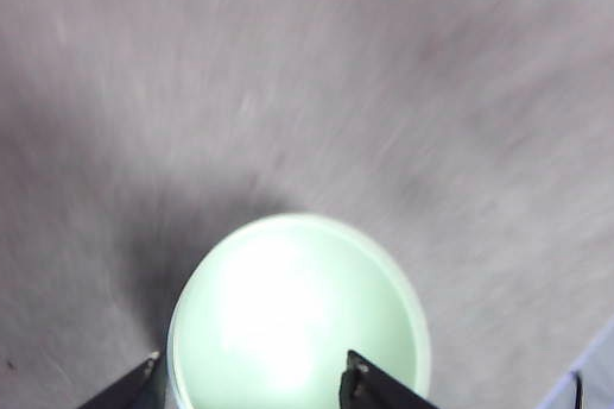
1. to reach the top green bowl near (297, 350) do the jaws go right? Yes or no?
yes
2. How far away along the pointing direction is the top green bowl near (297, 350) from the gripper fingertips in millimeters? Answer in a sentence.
The remaining forward travel before the fingers are even with the top green bowl near (297, 350) is 191 mm.
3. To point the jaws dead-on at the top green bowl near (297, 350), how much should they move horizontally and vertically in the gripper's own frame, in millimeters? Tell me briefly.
Move the gripper 27 mm right and 104 mm down.
